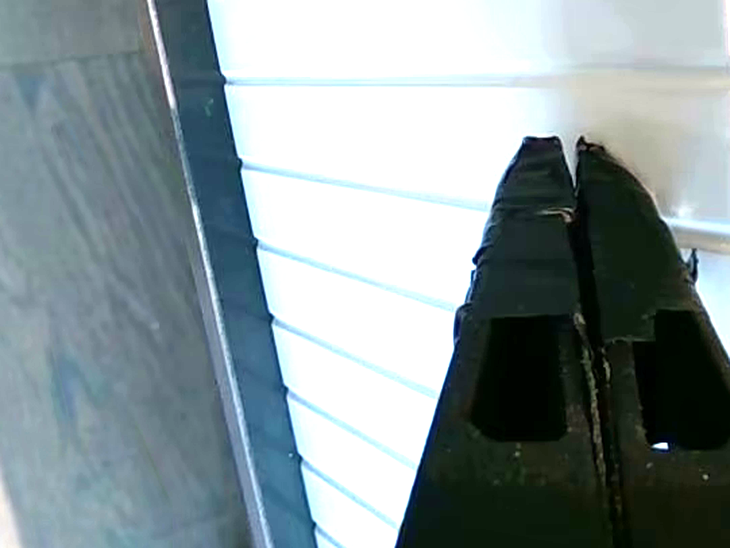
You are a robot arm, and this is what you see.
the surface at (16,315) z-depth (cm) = 47
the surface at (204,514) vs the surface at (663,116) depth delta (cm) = 42
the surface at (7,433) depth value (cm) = 48
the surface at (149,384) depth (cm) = 51
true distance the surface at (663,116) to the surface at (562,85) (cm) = 2
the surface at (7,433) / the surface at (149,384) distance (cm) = 7
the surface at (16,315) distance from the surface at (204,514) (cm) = 17
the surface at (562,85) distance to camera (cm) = 13
